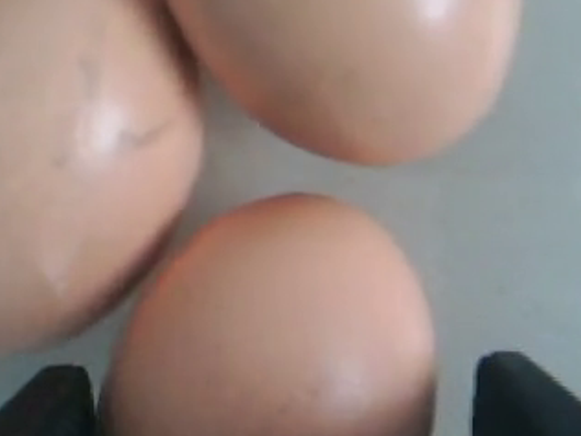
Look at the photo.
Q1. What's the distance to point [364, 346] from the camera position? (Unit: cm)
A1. 10.5 centimetres

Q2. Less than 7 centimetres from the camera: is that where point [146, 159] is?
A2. No

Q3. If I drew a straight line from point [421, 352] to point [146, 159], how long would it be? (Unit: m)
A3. 0.042 metres

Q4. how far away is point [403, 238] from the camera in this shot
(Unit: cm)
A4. 14.5 centimetres

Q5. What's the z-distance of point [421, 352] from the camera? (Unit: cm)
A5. 11.1 centimetres

